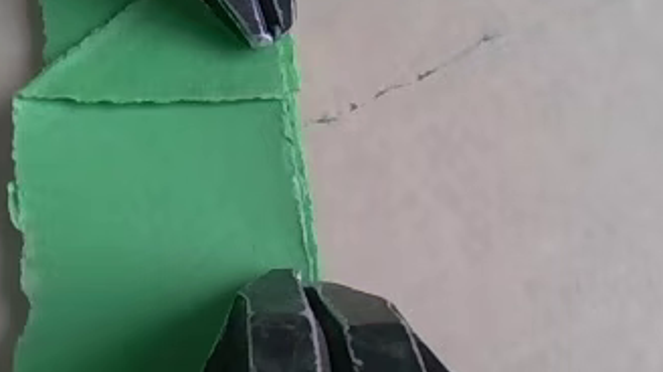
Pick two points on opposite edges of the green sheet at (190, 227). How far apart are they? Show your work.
Actual size ≈ 4.0 cm
Endpoints: (17, 223), (312, 231)
Size in pixels = √((312 - 17)² + (231 - 223)²) = 295 px
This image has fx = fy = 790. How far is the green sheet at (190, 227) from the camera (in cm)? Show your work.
Distance = focal length · actual size / size in pixels = 790 · 4.0 / 295 = 10.7 cm
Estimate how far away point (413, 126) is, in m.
0.110
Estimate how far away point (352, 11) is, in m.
0.116
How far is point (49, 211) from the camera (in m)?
0.109
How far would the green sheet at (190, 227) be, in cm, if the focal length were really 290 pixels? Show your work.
Distance = focal length · actual size / size in pixels = 290 · 4.0 / 295 = 3.9 cm
